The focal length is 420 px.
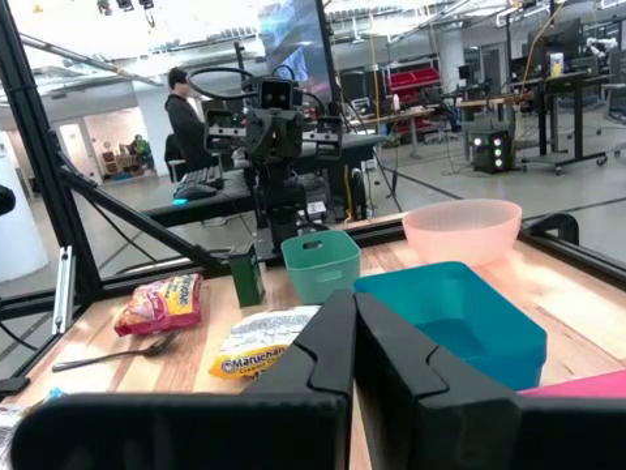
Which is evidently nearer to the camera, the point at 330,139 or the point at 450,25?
the point at 330,139

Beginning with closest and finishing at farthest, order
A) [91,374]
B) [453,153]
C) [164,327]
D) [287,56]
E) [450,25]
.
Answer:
[91,374]
[164,327]
[287,56]
[450,25]
[453,153]

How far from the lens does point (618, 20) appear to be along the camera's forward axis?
4.55 m

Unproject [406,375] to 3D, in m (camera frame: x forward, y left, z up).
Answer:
(0.064, -0.014, -0.021)

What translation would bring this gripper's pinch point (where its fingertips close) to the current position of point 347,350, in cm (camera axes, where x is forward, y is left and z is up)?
(-3.6, 0.5, -0.1)

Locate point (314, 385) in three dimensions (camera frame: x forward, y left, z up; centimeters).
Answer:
(6.1, 0.0, -2.2)

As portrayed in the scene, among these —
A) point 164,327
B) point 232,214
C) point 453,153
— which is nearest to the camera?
point 164,327

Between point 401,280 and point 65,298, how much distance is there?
531mm

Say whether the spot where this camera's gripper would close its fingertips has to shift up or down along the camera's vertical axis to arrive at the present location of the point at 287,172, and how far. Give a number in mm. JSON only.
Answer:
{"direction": "up", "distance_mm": 122}

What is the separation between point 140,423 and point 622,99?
5.43 m

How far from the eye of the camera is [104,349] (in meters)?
0.57

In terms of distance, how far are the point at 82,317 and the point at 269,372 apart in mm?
733

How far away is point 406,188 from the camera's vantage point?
4782 mm

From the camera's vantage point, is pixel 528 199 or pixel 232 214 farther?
pixel 528 199

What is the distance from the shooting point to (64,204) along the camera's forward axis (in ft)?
2.30

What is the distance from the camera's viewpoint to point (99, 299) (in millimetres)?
754

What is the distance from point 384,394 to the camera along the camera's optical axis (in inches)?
2.89

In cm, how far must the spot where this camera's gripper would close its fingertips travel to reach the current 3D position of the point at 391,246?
66.8

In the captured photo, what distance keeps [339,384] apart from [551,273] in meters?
0.58

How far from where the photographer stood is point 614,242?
2.77m

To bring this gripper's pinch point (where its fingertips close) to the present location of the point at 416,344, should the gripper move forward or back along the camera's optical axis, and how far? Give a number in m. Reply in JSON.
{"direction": "back", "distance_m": 0.035}

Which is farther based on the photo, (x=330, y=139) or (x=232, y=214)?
(x=232, y=214)

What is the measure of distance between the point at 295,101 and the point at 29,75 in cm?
42.9

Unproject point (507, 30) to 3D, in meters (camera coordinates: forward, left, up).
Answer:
(4.576, -2.114, 2.212)

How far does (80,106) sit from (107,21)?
0.89 m

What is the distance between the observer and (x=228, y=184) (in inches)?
52.04

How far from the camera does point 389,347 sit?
7.4cm
